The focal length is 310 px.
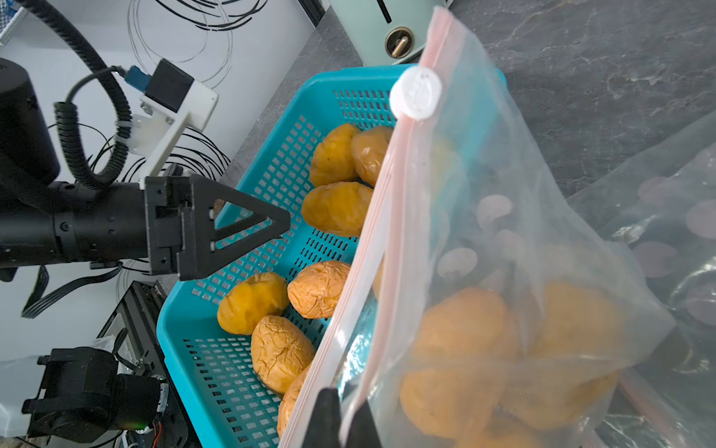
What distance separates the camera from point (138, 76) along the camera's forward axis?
221 mm

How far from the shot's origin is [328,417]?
7.8 centimetres

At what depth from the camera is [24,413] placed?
0.953 ft

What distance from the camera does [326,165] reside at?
1.264 ft

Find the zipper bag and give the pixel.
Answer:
[502,220]

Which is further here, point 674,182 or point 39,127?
point 674,182

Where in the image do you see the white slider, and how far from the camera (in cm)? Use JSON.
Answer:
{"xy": [417, 93], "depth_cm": 10.0}

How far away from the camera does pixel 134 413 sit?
0.378 metres

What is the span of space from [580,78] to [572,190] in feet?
0.399

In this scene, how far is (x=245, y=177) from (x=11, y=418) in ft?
1.083

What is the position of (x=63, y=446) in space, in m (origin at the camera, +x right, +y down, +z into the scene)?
(-0.527, 0.372, 0.508)

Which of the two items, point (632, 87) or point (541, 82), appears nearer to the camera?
point (632, 87)

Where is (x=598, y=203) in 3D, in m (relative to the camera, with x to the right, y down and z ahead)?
(0.196, -0.016, 0.262)

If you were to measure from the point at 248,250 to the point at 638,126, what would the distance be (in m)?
0.338

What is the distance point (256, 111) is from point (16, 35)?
0.400 meters

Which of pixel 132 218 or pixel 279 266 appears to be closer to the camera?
pixel 132 218

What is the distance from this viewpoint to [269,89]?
0.735 meters

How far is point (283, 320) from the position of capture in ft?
1.076

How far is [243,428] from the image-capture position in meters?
0.241
